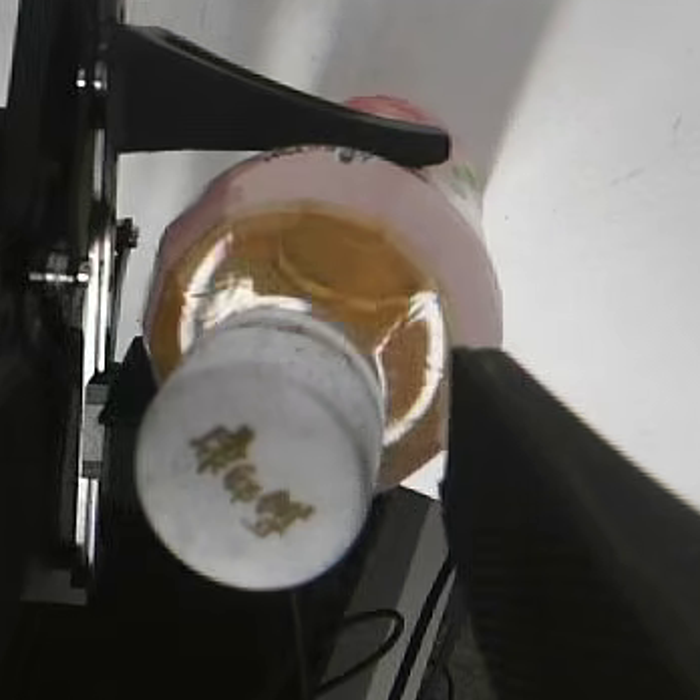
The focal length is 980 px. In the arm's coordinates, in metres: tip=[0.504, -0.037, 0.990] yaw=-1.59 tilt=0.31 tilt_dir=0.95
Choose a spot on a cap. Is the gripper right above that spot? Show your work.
Cap: pixel (260, 455)
Going straight down, the gripper lands at: (242, 427)
Offset right in the image ≈ 0.004 m
Offset up in the image ≈ 0.001 m
Image right, in the arm's axes = (cos(yaw), sin(yaw)) = (cos(-1.59), sin(-1.59)) = (-0.019, -1.000)
Image up, in the arm's axes = (-sin(yaw), cos(yaw)) = (1.000, -0.019)
Move = offset right × image right + offset up × image up = 0.004 × (-0.019, -1.000) + 0.001 × (1.000, -0.019) = (0.001, -0.004) m
Target = tip + move = (0.504, -0.037) + (0.001, -0.004) = (0.505, -0.041) m
Distance to move = √(0.001² + (-0.004)²) = 0.004 m
Lined up (within 0.02 m)? 0.004 < 0.02, so yes
